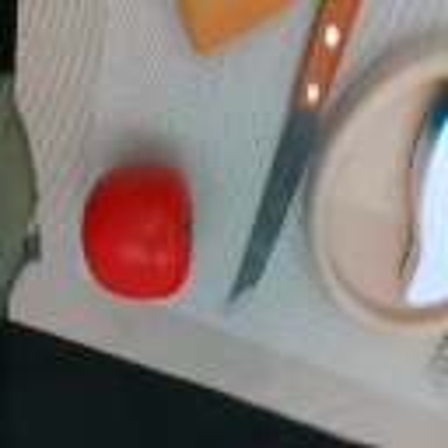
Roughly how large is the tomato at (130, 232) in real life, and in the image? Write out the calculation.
Actual size ≈ 5.6 cm
Edges: (82, 232), (190, 232)
Apparent size = 190 - 82 = 108 px
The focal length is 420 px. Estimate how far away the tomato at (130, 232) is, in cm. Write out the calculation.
Distance = focal length · actual size / apparent size = 420 · 5.6 / 108 = 21.8 cm
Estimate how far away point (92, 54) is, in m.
0.221
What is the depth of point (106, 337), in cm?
29.4
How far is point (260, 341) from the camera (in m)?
0.302
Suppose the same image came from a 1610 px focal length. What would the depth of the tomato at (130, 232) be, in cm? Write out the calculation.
Distance = focal length · actual size / apparent size = 1610 · 5.6 / 108 = 83.5 cm
